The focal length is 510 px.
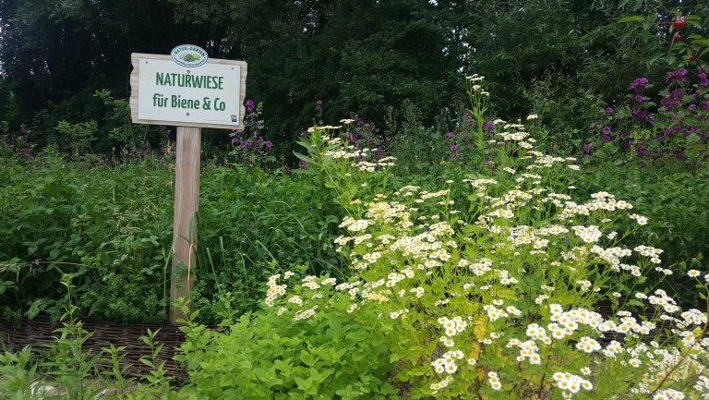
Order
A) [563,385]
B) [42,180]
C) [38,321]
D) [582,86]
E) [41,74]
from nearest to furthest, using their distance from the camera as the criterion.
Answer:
1. [563,385]
2. [38,321]
3. [42,180]
4. [582,86]
5. [41,74]

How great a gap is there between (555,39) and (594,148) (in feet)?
15.0

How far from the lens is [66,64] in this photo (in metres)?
18.1

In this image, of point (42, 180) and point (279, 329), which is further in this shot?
point (42, 180)

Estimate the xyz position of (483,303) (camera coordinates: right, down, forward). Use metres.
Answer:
(0.50, 0.40, 1.98)

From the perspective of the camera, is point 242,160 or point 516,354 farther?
point 242,160

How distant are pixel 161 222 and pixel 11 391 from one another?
1549mm

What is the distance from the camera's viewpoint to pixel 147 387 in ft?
7.19

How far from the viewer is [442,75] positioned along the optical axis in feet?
42.3

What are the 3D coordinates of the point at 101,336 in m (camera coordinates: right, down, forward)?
(-1.42, 0.76, 2.86)

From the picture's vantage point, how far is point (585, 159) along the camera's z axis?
15.7 feet

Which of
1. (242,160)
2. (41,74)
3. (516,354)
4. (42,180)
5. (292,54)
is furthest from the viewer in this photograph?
(41,74)

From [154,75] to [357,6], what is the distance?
38.0ft

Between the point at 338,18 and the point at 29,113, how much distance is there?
12.0m

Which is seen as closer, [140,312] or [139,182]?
[140,312]

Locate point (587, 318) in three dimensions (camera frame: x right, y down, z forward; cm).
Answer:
(70, 35, 152)

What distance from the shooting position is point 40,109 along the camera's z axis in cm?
1833

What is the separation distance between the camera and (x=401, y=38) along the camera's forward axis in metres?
12.9

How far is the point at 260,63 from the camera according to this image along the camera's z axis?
14248 mm

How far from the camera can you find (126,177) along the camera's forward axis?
13.9ft

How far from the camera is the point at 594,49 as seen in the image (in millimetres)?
11078

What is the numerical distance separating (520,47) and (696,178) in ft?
22.8

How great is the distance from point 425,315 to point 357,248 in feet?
1.35
